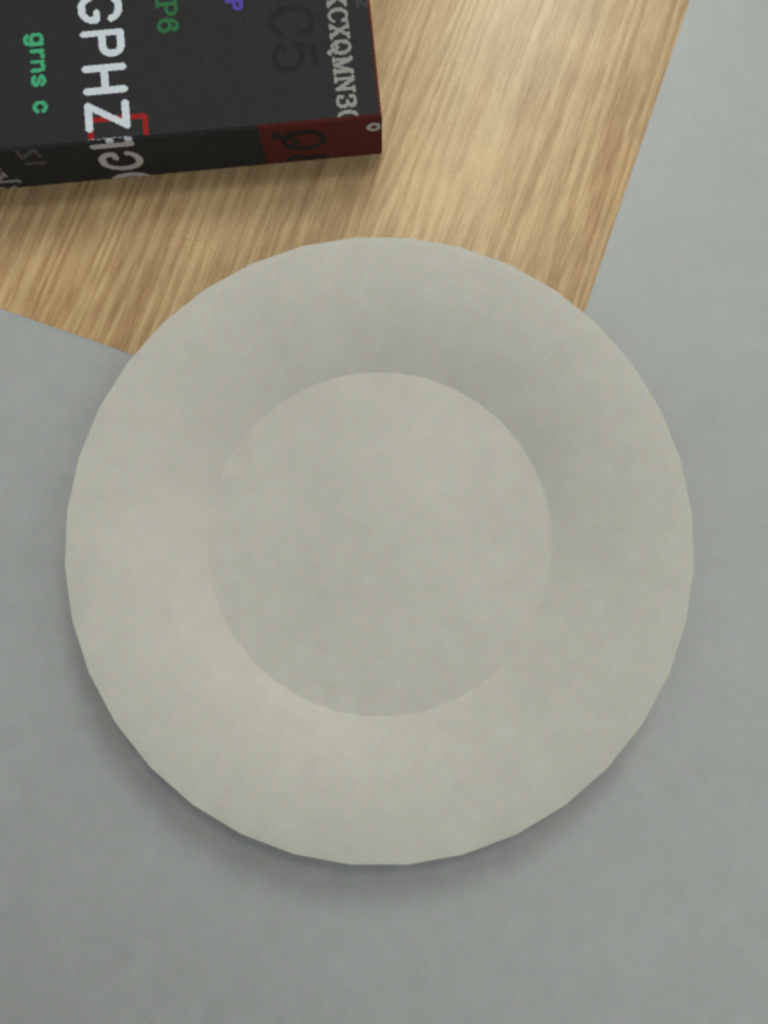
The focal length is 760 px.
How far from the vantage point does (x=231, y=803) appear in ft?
0.80

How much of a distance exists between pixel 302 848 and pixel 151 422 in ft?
0.49

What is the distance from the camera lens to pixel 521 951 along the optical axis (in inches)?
10.01

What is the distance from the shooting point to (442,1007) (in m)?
0.25

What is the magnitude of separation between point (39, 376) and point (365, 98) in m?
0.15

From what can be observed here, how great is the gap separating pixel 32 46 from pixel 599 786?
31.7 centimetres

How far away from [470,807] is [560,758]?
3.3 cm

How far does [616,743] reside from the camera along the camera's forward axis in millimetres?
247

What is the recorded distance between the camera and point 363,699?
0.846 feet

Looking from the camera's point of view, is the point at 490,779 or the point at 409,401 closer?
the point at 490,779

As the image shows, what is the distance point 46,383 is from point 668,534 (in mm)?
222

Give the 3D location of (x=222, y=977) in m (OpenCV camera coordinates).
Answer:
(-0.054, 0.154, 0.253)

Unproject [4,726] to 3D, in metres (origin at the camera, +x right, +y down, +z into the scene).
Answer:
(-0.130, 0.073, 0.261)

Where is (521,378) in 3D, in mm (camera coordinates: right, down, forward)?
(47, -46, 263)

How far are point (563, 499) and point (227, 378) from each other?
123 millimetres

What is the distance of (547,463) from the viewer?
0.867 feet

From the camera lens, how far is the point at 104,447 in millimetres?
256

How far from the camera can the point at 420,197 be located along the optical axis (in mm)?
279

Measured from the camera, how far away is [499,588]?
0.859 ft
